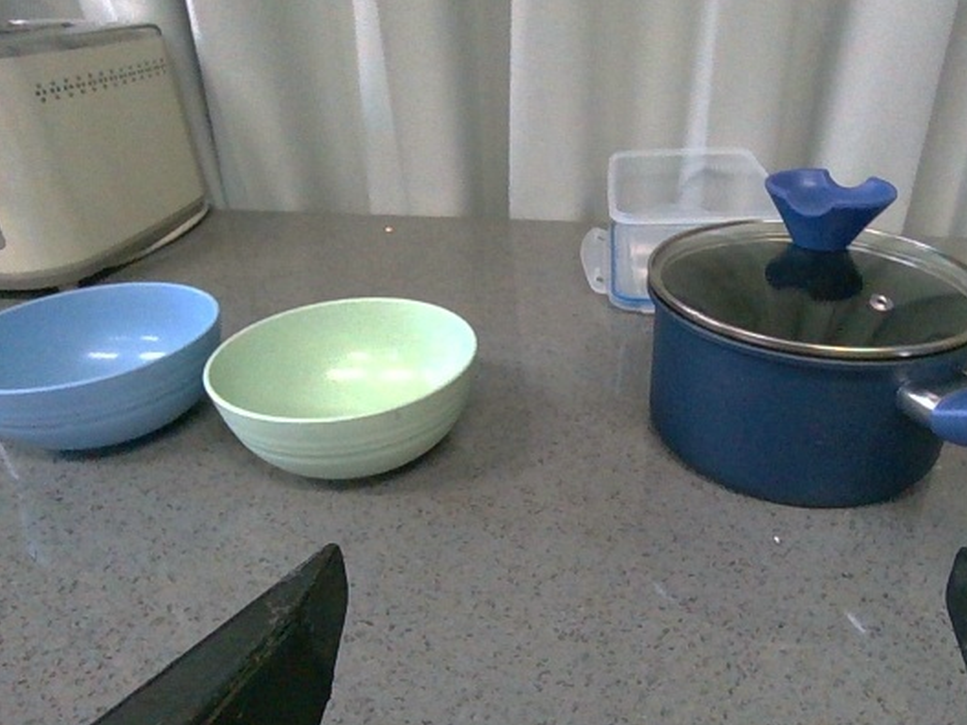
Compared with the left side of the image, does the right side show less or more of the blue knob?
More.

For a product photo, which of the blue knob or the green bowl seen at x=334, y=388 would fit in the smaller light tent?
The blue knob.

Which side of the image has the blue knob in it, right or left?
Right.

